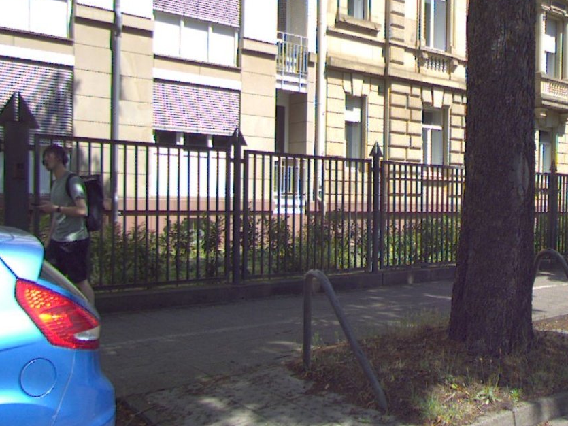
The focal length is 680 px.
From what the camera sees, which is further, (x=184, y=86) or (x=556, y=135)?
(x=556, y=135)

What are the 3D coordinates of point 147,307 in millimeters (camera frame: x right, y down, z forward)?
(-1580, 1082, 8342)

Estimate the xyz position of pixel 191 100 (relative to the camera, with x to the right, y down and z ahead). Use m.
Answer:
(-1.99, -2.40, 15.35)

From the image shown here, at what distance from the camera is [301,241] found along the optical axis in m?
9.88

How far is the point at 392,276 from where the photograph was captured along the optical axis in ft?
35.2

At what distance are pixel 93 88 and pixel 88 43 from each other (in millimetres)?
833

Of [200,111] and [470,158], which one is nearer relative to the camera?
[470,158]

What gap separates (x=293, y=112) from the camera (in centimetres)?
1752

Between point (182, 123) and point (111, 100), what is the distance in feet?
5.31

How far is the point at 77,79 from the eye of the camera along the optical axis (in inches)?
547

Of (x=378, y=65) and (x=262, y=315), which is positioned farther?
(x=378, y=65)

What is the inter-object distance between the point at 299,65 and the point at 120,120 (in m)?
4.83

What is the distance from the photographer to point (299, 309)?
829cm

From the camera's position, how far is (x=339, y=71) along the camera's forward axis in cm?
1768

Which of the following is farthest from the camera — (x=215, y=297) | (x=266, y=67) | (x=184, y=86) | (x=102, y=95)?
(x=266, y=67)

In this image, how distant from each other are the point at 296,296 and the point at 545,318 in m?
3.31

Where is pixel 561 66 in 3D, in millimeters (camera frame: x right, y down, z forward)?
(10179, -5189, 23625)

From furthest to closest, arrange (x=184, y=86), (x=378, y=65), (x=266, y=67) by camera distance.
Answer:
(x=378, y=65) → (x=266, y=67) → (x=184, y=86)

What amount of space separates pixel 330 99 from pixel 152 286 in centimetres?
985

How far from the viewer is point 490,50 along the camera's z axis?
5.47 m

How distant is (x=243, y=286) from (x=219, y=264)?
0.63 metres

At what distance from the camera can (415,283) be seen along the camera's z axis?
10.8 meters

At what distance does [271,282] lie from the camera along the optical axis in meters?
9.40
